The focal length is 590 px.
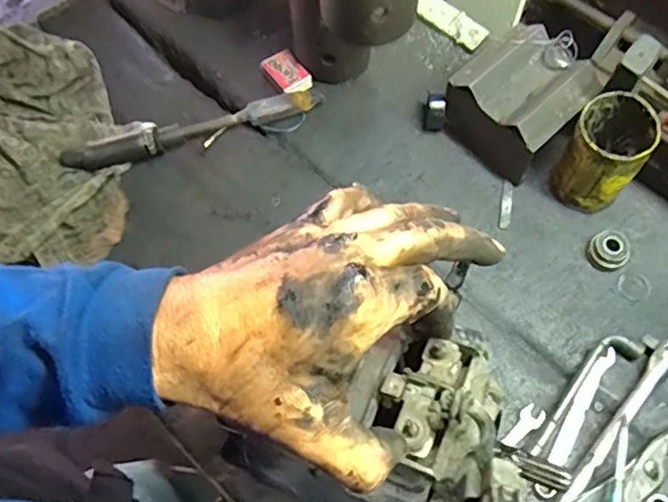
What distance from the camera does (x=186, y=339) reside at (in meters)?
0.256

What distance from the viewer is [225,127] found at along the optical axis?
677 millimetres

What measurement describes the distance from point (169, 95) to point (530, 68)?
1.386ft

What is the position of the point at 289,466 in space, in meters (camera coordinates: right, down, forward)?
(-0.024, 0.120, 0.332)

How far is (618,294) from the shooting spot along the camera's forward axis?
585mm

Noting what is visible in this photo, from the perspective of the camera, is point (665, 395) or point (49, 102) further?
point (49, 102)

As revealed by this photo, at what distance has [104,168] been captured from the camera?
668 mm

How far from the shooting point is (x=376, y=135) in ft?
2.204

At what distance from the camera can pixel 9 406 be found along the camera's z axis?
0.270 metres

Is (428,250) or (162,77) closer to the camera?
(428,250)

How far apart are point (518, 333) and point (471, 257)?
0.316 meters

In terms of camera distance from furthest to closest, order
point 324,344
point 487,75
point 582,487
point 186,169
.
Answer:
point 186,169
point 487,75
point 582,487
point 324,344

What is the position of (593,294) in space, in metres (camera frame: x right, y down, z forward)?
(0.268, 0.045, 0.585)

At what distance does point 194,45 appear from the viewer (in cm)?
77.5

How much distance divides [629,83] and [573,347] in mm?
260

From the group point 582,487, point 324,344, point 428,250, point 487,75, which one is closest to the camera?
point 324,344

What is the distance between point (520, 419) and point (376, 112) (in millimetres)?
376

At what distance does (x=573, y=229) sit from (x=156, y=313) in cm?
49.1

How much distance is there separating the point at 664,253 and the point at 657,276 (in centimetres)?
3.0

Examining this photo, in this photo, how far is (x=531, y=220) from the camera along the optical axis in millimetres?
624

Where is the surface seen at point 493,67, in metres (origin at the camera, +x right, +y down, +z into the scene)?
(0.165, -0.190, 0.598)

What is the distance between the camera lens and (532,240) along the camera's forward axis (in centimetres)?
61.3

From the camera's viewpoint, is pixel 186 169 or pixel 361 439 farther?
pixel 186 169
